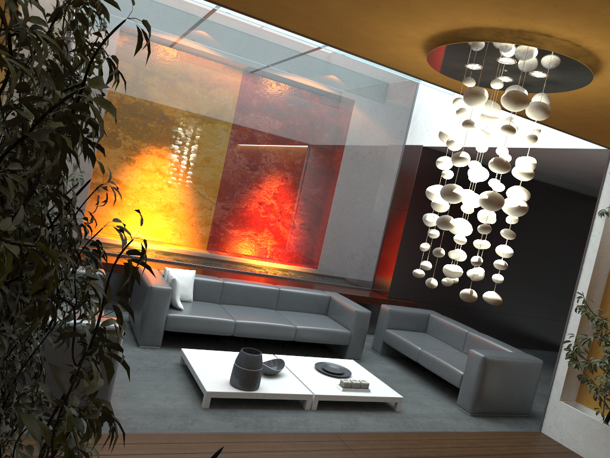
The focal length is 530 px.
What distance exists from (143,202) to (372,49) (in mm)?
4198

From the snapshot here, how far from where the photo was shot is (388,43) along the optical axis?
354cm

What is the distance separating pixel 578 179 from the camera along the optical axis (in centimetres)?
795

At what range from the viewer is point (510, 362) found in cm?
565

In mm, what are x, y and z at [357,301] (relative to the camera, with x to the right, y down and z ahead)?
(777, 1079, 7873)

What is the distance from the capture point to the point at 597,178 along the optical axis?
7.44m

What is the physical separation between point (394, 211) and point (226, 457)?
18.1 ft

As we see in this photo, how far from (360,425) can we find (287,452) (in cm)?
101

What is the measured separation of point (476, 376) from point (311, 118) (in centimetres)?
421

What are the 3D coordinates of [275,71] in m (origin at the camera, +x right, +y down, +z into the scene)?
(-0.41, -2.21, 7.41)

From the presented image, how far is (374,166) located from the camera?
8.32 meters

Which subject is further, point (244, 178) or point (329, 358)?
point (244, 178)

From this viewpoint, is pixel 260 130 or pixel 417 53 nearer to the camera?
pixel 417 53

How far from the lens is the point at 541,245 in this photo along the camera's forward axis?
9460 mm

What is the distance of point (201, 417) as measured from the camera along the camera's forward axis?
418 centimetres

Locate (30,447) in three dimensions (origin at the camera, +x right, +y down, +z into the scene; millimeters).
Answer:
(-763, 606, 1466)

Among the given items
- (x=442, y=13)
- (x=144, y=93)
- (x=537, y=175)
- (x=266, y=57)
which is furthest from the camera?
(x=537, y=175)

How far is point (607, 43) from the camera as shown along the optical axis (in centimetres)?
277

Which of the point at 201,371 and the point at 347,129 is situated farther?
the point at 347,129

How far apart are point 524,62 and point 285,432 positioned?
319cm

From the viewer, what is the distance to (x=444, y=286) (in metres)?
8.66

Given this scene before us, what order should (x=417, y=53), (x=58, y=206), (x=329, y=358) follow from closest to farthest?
(x=58, y=206), (x=417, y=53), (x=329, y=358)

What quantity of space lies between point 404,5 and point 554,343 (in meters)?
8.97
